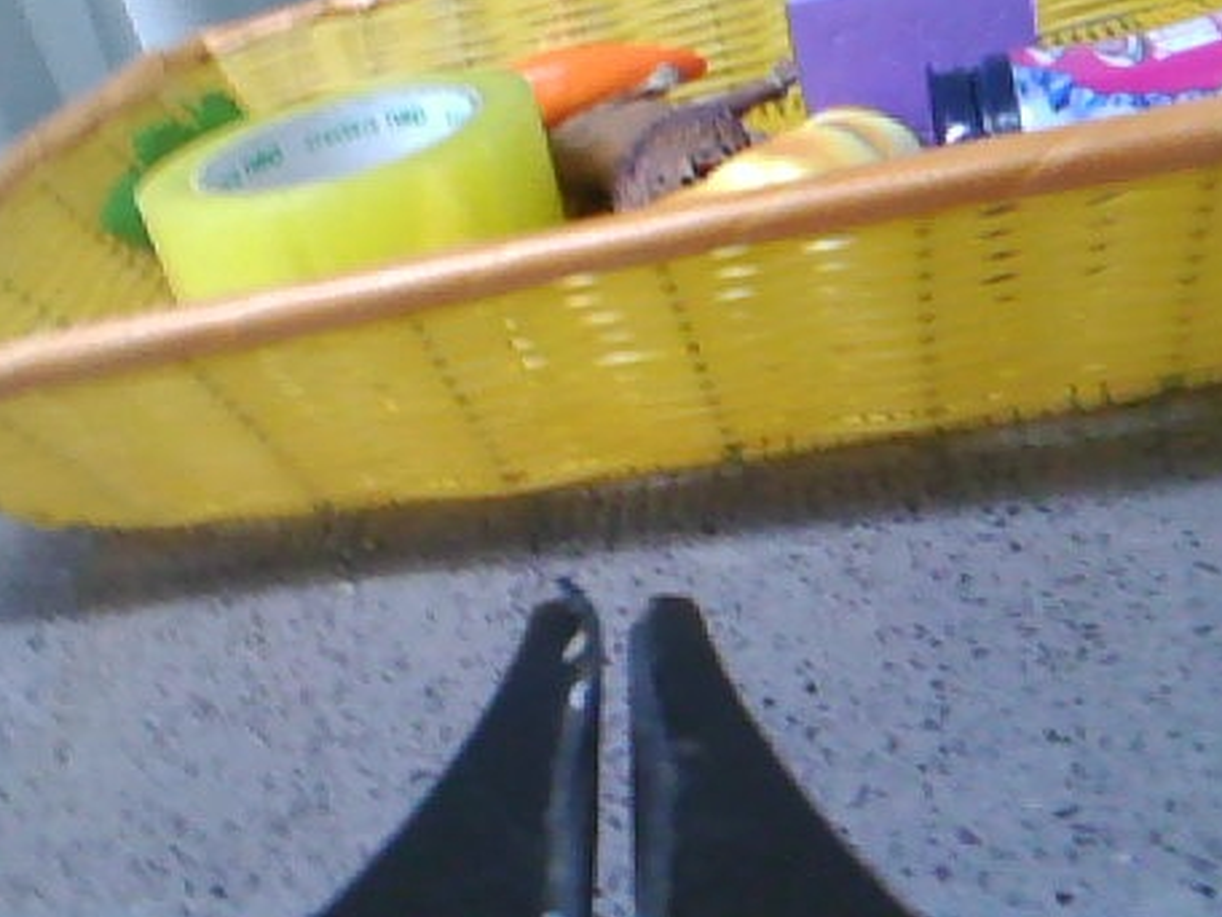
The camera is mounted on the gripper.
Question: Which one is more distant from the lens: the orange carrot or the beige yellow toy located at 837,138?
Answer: The orange carrot is further.

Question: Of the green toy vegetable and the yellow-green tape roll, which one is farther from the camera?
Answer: The green toy vegetable lies farther out.

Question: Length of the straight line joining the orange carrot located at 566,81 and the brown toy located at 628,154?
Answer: Close to 7.2 cm.

